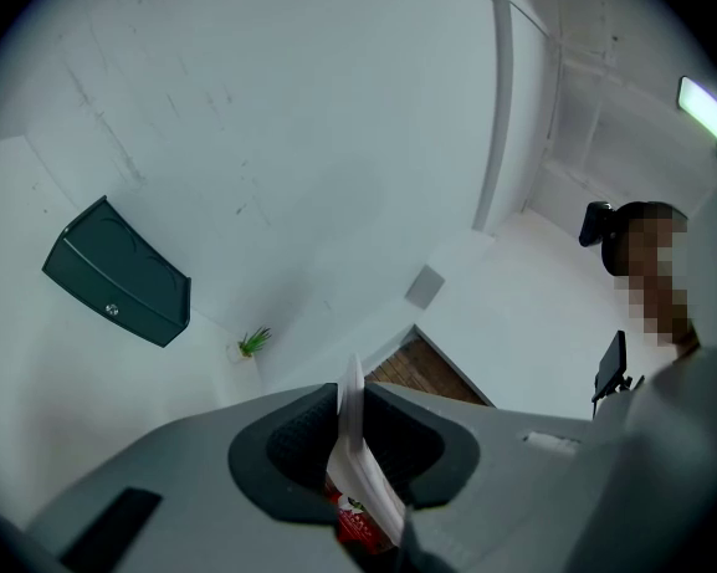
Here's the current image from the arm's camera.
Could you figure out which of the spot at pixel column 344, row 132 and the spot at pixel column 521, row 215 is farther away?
spot at pixel column 521, row 215

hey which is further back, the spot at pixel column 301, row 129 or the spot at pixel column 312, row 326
spot at pixel column 312, row 326

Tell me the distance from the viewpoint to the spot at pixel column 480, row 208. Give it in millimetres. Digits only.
1039

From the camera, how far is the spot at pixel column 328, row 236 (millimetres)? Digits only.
547

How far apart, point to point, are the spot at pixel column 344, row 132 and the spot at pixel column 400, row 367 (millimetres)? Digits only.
1172

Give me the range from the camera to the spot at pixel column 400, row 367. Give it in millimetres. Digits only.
1103

